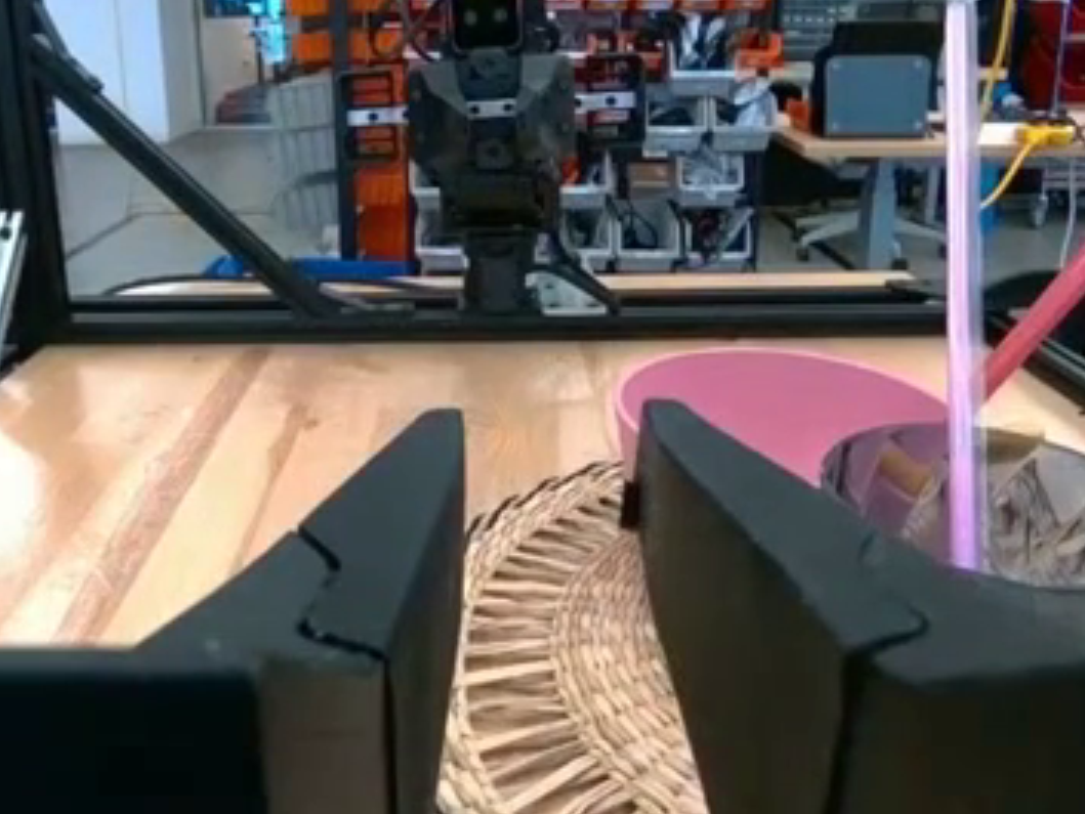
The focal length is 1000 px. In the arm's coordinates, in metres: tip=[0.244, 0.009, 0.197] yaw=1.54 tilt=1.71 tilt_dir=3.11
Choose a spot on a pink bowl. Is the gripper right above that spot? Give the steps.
Pink bowl: pixel (791, 400)
Going straight down, the gripper lands: below the image
Gap right in the image: about 0.156 m
Gap up in the image: about 0.363 m
Image right, in the arm's axes = (cos(yaw), sin(yaw)) = (cos(1.54), sin(1.54)) = (0.031, 1.000)
Image up, in the arm's axes = (-sin(yaw), cos(yaw)) = (-1.000, 0.031)
Move = gap right * image right + gap up * image up = 0.156 * (0.031, 1.000) + 0.363 * (-1.000, 0.031) = (-0.358, 0.167) m
Goal = tip + move = (0.244, 0.009) + (-0.358, 0.167) = (-0.114, 0.176) m
Distance to move = sqrt((-0.358)^2 + 0.167^2) = 0.395 m
Lined up (within 0.02 m)? 0.395 >= 0.02, so no
